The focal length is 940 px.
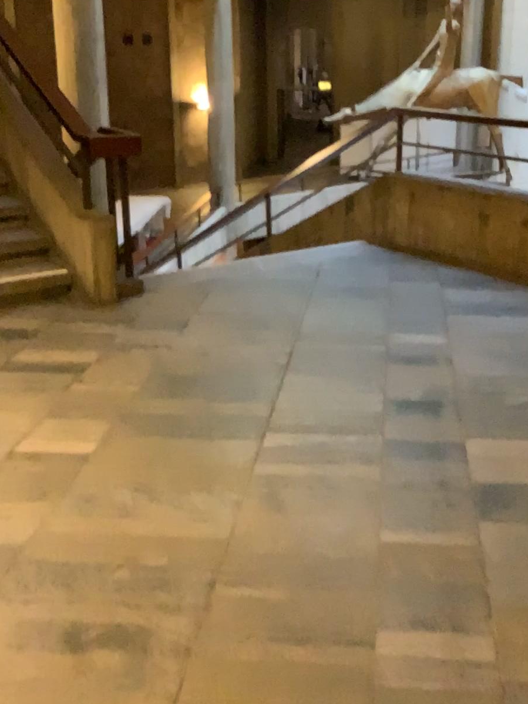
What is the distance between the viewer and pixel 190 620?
253 centimetres

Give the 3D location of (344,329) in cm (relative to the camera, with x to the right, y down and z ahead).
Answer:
(40, -11, 467)

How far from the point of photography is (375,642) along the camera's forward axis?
241 cm

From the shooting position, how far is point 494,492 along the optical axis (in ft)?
10.3

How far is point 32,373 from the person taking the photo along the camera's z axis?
13.9 feet

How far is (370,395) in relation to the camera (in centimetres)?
394

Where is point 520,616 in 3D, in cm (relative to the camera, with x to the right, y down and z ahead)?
(68, 70, 251)

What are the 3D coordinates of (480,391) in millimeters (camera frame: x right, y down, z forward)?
(914, 166, 3950)

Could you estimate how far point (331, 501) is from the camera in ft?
10.2

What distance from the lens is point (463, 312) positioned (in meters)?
4.86

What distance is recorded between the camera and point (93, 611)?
2572 millimetres

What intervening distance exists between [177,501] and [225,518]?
0.20m

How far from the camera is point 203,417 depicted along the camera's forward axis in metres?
3.78
